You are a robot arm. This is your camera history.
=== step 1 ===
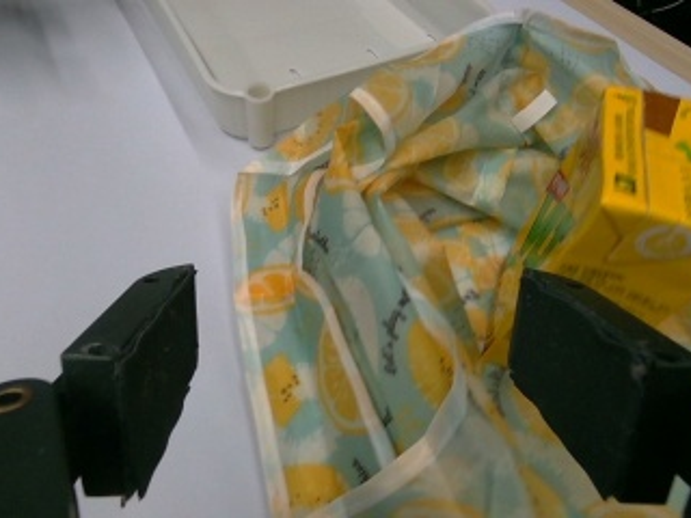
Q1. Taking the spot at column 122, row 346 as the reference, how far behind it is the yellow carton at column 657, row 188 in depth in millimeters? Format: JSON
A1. {"value_mm": 76}

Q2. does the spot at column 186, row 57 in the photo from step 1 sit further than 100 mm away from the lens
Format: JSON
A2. {"value": true}

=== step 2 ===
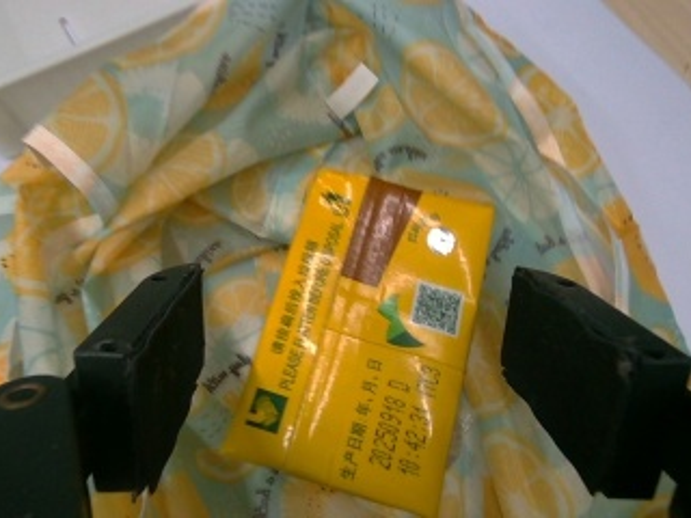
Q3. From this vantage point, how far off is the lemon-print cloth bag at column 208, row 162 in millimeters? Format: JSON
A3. {"value_mm": 166}

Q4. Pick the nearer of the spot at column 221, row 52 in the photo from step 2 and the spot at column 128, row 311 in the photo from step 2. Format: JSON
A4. {"value": "spot at column 128, row 311 in the photo from step 2"}

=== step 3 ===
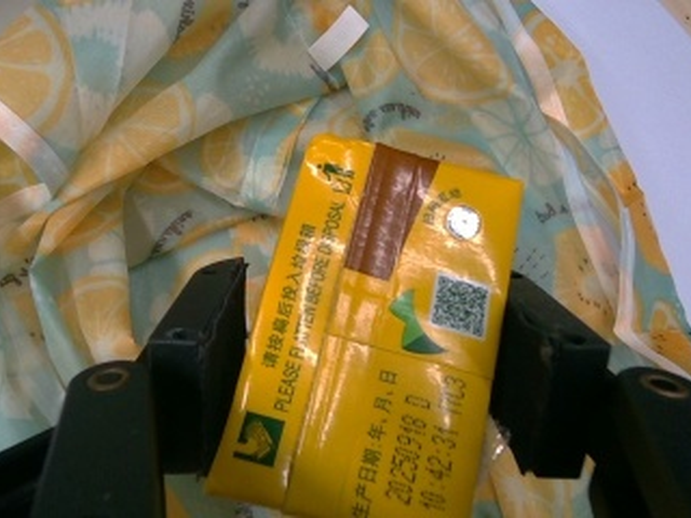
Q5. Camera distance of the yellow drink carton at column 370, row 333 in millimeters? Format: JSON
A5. {"value_mm": 64}

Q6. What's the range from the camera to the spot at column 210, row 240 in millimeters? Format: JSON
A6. {"value_mm": 178}

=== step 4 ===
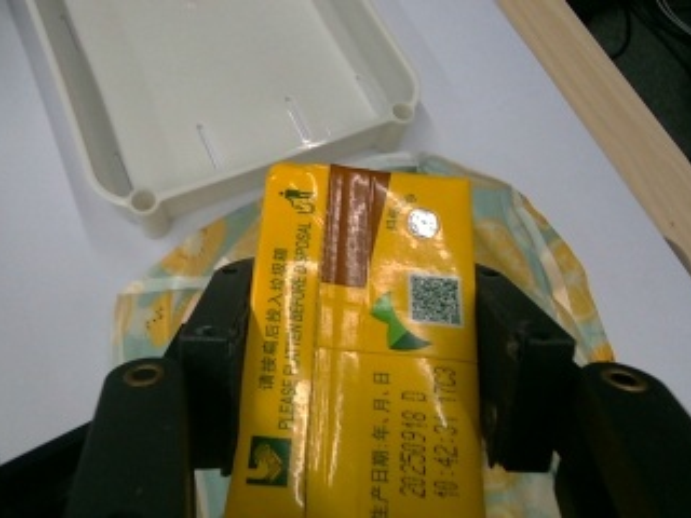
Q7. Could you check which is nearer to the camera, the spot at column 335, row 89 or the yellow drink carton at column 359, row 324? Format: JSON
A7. {"value": "yellow drink carton at column 359, row 324"}

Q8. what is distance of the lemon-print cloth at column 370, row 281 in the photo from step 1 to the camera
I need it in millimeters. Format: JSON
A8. {"value_mm": 175}

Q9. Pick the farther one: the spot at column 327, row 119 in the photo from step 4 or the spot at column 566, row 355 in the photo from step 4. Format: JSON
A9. {"value": "spot at column 327, row 119 in the photo from step 4"}

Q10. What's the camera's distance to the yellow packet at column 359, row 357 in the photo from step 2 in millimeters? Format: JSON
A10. {"value_mm": 91}

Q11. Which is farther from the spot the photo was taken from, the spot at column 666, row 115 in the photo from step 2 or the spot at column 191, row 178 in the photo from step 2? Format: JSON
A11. {"value": "spot at column 666, row 115 in the photo from step 2"}

